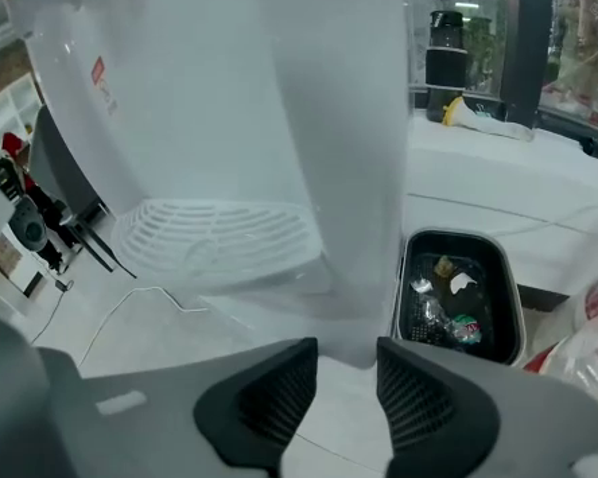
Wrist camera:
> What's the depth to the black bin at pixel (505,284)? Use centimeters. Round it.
22
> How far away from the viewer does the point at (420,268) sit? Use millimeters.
362
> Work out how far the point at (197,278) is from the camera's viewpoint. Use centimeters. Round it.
11
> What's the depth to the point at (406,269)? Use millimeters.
328
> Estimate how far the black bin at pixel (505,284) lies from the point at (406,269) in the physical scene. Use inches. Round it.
7
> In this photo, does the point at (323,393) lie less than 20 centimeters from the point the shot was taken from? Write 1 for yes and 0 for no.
0
